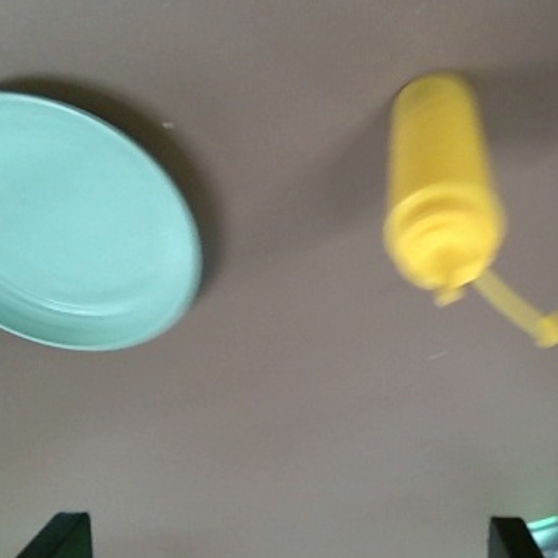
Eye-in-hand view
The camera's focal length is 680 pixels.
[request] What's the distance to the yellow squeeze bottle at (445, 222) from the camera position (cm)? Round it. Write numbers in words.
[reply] twenty-seven centimetres
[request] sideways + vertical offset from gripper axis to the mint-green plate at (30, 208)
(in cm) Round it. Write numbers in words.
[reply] left by twenty centimetres; up by eight centimetres
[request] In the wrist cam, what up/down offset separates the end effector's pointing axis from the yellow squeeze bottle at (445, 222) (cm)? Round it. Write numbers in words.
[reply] up by seven centimetres
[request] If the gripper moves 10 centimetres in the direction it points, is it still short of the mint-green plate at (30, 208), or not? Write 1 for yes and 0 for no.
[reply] 1
